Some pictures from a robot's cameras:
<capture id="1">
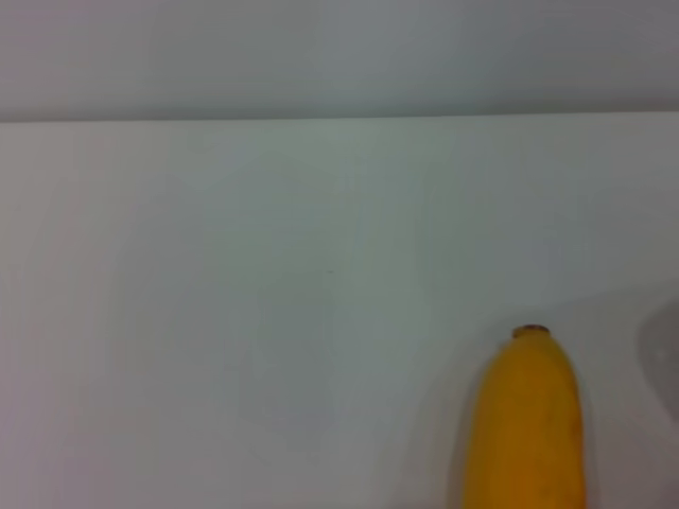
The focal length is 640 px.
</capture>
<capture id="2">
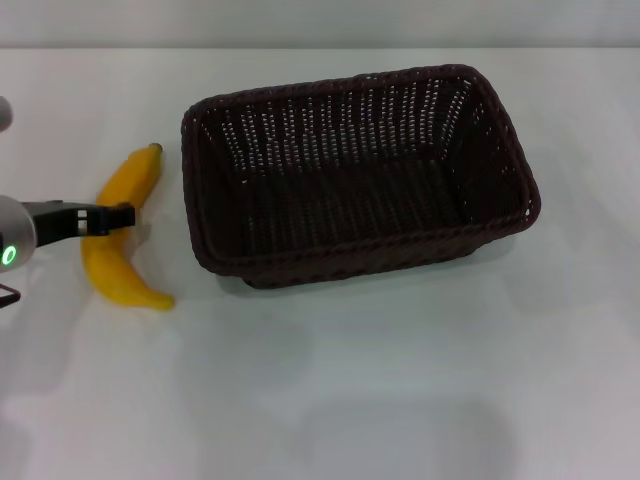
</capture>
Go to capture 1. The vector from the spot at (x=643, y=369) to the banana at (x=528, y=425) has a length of three inches.
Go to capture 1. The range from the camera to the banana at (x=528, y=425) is ten inches.
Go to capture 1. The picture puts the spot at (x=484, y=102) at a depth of seventeen inches.
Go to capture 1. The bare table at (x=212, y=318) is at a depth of twelve inches.
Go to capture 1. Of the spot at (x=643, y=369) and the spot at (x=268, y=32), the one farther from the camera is the spot at (x=268, y=32).
